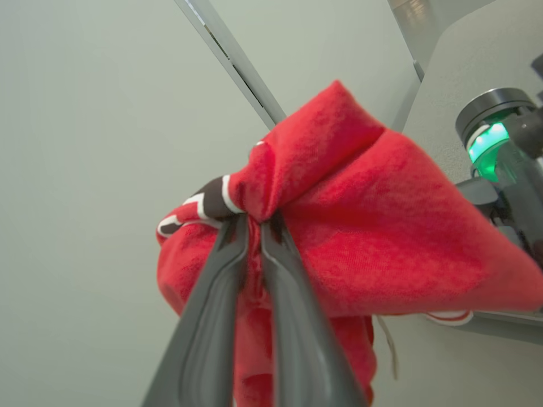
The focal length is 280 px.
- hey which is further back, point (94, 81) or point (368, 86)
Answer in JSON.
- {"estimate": "point (368, 86)"}
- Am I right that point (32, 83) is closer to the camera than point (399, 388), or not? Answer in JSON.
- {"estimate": true}
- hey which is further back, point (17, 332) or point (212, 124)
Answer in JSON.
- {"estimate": "point (212, 124)"}
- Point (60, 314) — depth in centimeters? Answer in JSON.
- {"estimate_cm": 39.9}
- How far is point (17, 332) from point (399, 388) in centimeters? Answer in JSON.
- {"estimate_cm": 75.7}
